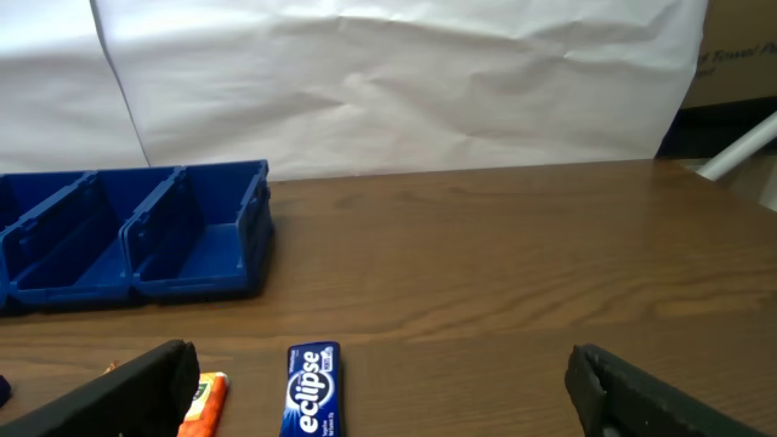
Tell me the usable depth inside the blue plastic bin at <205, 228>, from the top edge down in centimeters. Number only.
7.9
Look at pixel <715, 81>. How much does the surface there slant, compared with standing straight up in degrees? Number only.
3
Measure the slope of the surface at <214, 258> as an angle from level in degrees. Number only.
0
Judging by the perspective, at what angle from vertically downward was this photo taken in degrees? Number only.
61
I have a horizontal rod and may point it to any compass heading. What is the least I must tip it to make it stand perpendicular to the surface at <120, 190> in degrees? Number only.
1
